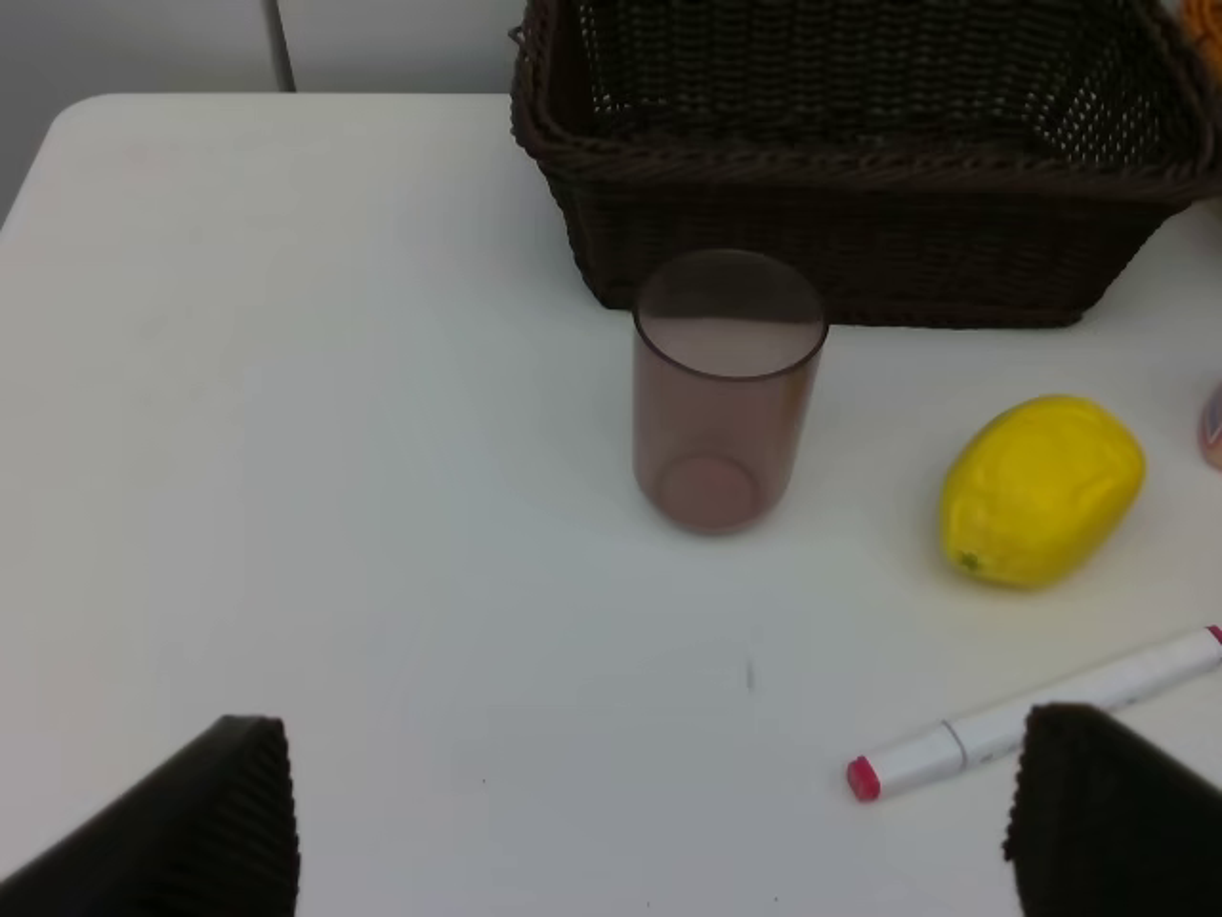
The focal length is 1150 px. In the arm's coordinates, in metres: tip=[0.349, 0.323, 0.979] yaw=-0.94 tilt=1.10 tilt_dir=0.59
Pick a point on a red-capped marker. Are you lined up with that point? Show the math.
Red-capped marker: at (990, 732)
Spot straight below the gripper: below the picture
Error right in the picture ≈ 0.141 m
Error up in the picture ≈ 0.126 m
Picture right, in the arm's axes = (cos(yaw), sin(yaw)) = (cos(-0.94), sin(-0.94)) = (0.590, -0.808)
Picture up, in the arm's axes = (-sin(yaw), cos(yaw)) = (0.808, 0.590)
Move = error right · picture right + error up · picture up = 0.141 · (0.590, -0.808) + 0.126 · (0.808, 0.590) = (0.185, -0.040) m
New position = tip + move = (0.349, 0.323) + (0.185, -0.040) = (0.534, 0.283) m
Length of the move = √(0.185² + (-0.040)²) = 0.189 m
Lined up (within 0.02 m)? 0.189 ≥ 0.02, so no
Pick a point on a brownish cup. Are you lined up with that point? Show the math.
Brownish cup: at (726, 392)
Spot straight below the gripper: below the picture
Error right in the picture ≈ 0.046 m
Error up in the picture ≈ 0.207 m
Picture right, in the arm's axes = (cos(yaw), sin(yaw)) = (cos(-0.94), sin(-0.94)) = (0.590, -0.808)
Picture up, in the arm's axes = (-sin(yaw), cos(yaw)) = (0.808, 0.590)
Move = error right · picture right + error up · picture up = 0.046 · (0.590, -0.808) + 0.207 · (0.808, 0.590) = (0.194, 0.085) m
New position = tip + move = (0.349, 0.323) + (0.194, 0.085) = (0.543, 0.408) m
Length of the move = √(0.194² + 0.085²) = 0.212 m
Lined up (within 0.02 m)? 0.212 ≥ 0.02, so no
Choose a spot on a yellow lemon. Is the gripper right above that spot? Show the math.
Yellow lemon: at (1041, 490)
Spot straight below the gripper: below the picture
Error right in the picture ≈ 0.160 m
Error up in the picture ≈ 0.197 m
Picture right, in the arm's axes = (cos(yaw), sin(yaw)) = (cos(-0.94), sin(-0.94)) = (0.590, -0.808)
Picture up, in the arm's axes = (-sin(yaw), cos(yaw)) = (0.808, 0.590)
Move = error right · picture right + error up · picture up = 0.160 · (0.590, -0.808) + 0.197 · (0.808, 0.590) = (0.254, -0.013) m
New position = tip + move = (0.349, 0.323) + (0.254, -0.013) = (0.603, 0.310) m
Length of the move = √(0.254² + (-0.013)²) = 0.254 m
Lined up (within 0.02 m)? 0.254 ≥ 0.02, so no
